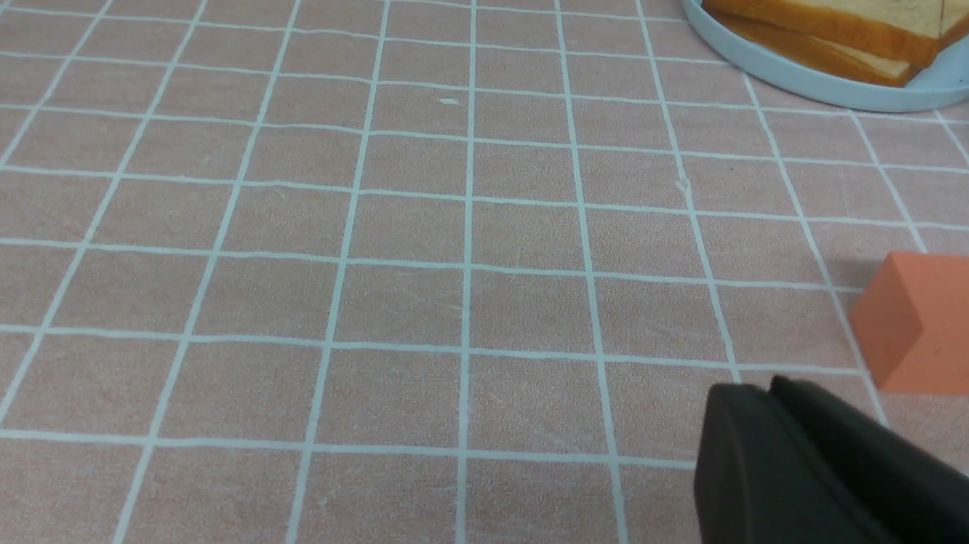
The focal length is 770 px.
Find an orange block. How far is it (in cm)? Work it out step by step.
Location: (927, 324)
Endpoints: (926, 393), (932, 255)
Apparent span = √((932 − 926)² + (393 − 255)²) = 138 px
Physical span ≈ 4.9 cm
Depth = focal length × physical span ÷ apparent span = 770 × 4.9 ÷ 138 = 27.3 cm
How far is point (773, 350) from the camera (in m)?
0.29
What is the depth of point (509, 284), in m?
0.30
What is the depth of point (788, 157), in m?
0.37
